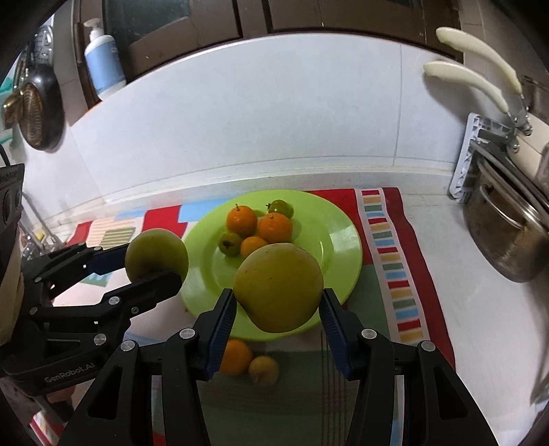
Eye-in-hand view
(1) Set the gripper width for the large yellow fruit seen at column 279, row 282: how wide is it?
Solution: Around 1.7 inches.
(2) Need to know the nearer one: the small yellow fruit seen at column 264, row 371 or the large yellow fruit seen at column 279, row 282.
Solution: The large yellow fruit.
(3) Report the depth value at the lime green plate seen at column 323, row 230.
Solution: Around 10.2 inches.
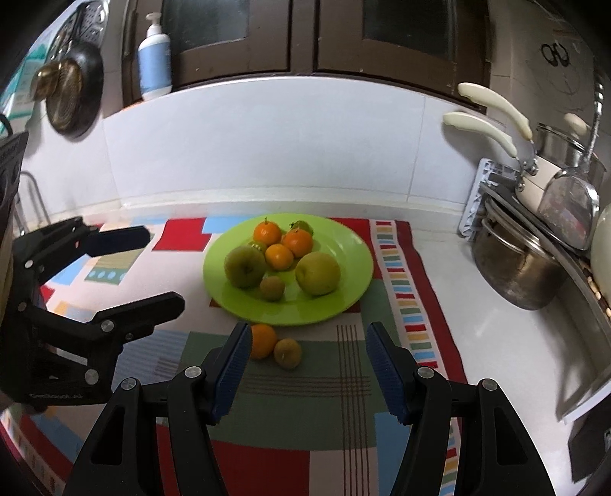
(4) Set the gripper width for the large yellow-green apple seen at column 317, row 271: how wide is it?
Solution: Around 1.9 inches.
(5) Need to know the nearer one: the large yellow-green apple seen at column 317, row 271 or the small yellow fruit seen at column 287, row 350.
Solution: The small yellow fruit.
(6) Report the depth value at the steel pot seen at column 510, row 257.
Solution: Around 9.8 inches.
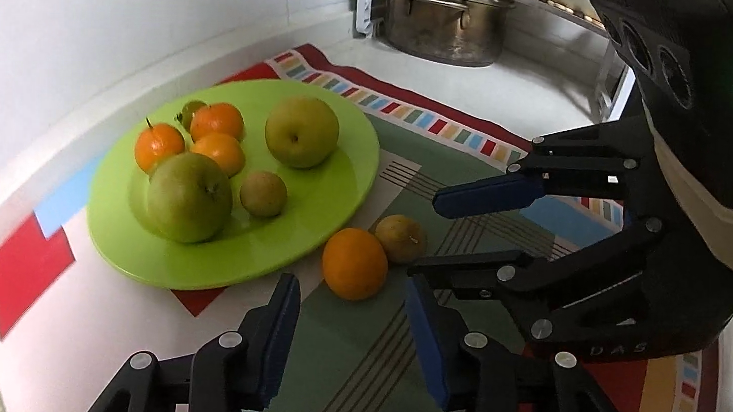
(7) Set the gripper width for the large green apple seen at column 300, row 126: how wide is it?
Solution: Around 1.9 inches.
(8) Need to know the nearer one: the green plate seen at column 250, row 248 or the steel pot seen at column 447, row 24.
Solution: The green plate.
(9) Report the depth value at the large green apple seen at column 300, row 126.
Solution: Around 7.3 inches.
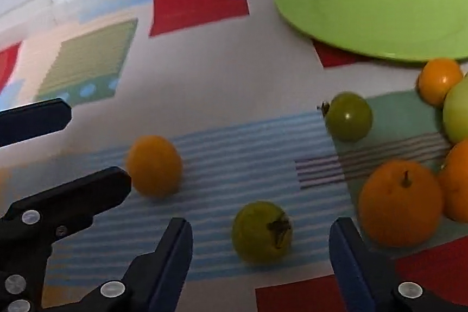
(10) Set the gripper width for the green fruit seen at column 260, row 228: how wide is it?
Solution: Around 1.1 inches.
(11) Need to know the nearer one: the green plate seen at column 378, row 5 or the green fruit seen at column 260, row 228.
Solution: The green fruit.
